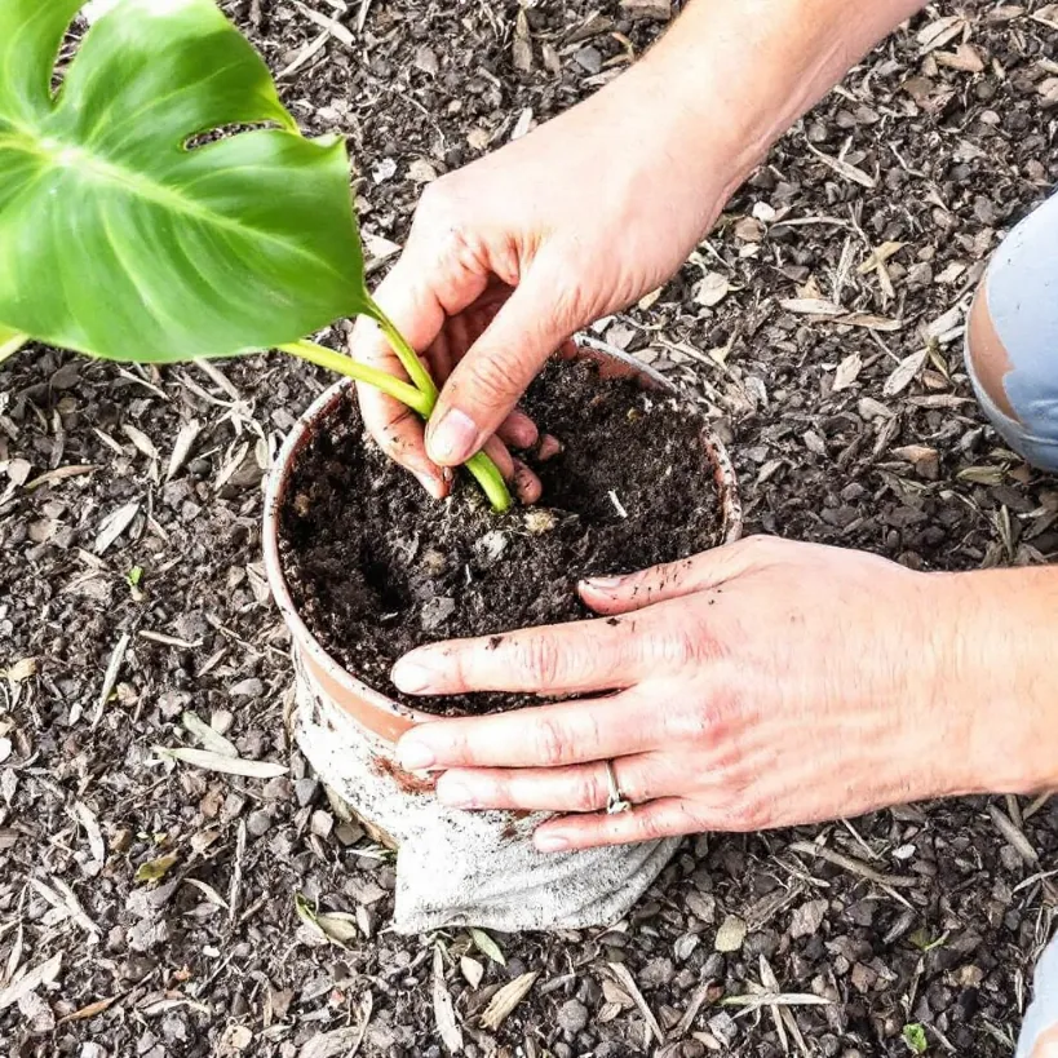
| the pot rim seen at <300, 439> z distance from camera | 55.9 centimeters. |
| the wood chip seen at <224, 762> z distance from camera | 66.0 centimeters. |
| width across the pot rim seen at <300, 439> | 13.8 centimeters. |
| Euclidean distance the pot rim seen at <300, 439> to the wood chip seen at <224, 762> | 15.4 centimeters. |
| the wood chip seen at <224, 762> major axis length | 4.7 centimeters. |
